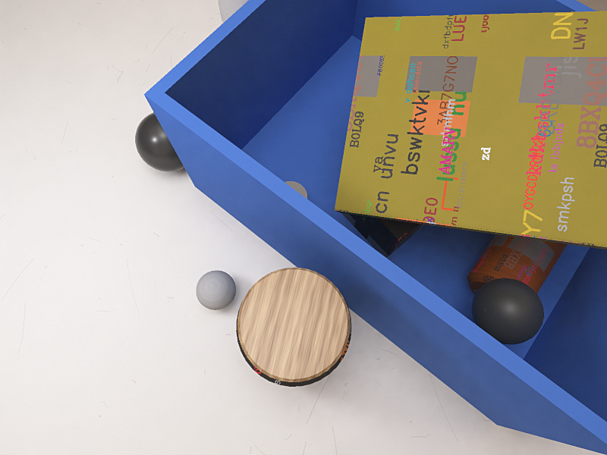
Of the jar located at column 294, row 327 and the ball located at column 507, row 310, the one in front from the camera's view is the jar.
Seen from the camera, the spot at pixel column 6, row 321 lies at a depth of forty-three centimetres.
The distance from the camera to the spot at pixel column 369, row 118 comes out to thirty-three centimetres.
Of the spot at pixel column 183, row 254 and the spot at pixel column 507, row 280, the lower depth value goes to the spot at pixel column 507, row 280.
From the viewpoint of this photo, the spot at pixel column 501, row 298 is thirty-four centimetres away.
The z-distance from the camera to the spot at pixel column 397, row 343 is forty-two centimetres.
The distance from the camera to the spot at pixel column 546, row 305 comes out to forty-four centimetres.
